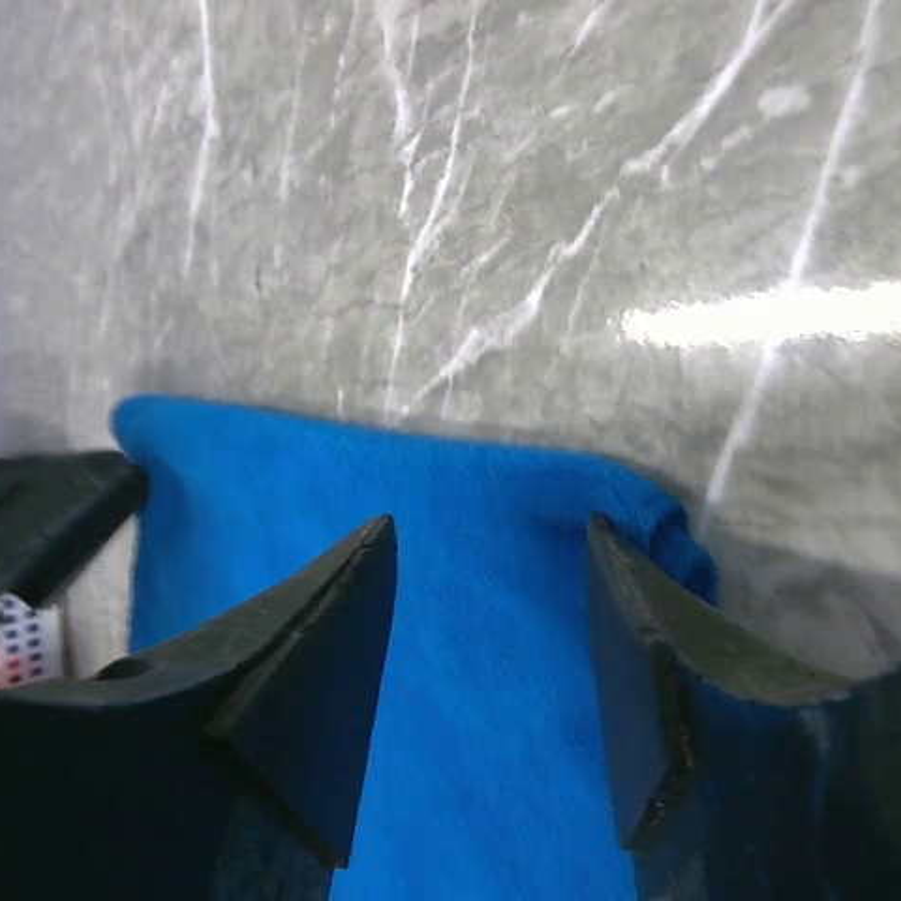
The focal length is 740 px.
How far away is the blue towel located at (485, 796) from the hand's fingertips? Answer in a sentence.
The distance from the fingertips to the blue towel located at (485, 796) is 0.078 m.

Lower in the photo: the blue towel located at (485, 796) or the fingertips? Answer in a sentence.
The blue towel located at (485, 796) is lower in the photo.

